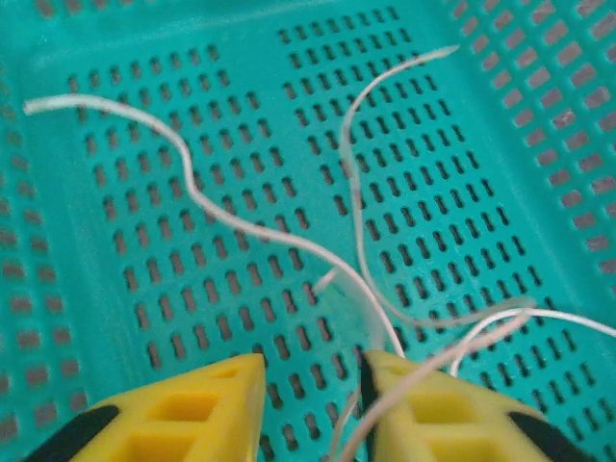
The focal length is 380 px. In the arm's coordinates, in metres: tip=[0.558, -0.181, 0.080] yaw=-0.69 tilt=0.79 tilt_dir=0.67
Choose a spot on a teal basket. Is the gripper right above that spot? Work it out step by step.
Teal basket: at (500, 134)
Where the gripper would land: (282, 367)
Gap right in the picture ≈ 0.105 m
Gap up in the picture ≈ 0.105 m
Picture right, in the arm's axes = (cos(yaw), sin(yaw)) = (cos(-0.69), sin(-0.69)) = (0.771, -0.637)
Picture up, in the arm's axes = (-sin(yaw), cos(yaw)) = (0.637, 0.771)
Move = gap right * picture right + gap up * picture up = 0.105 * (0.771, -0.637) + 0.105 * (0.637, 0.771) = (0.148, 0.014) m
Goal = tip + move = (0.558, -0.181) + (0.148, 0.014) = (0.706, -0.167) m
Length of the move = sqrt(0.148^2 + 0.014^2) = 0.149 m
Lined up (within 0.02 m)? 0.149 >= 0.02, so no
